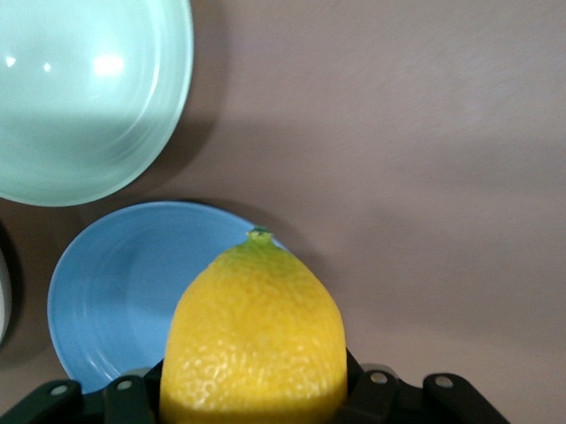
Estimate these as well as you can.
Q: Work out how far the surface at (64, 226) is from the camera's viewpoint. A rough figure will do.
A: 10 inches.
Q: Where in the image do you see the small oval yellow dimpled lemon, and how far from the camera (in inches)?
A: (253, 337), 4 inches
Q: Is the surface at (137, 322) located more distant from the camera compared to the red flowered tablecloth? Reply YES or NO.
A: Not in the image.
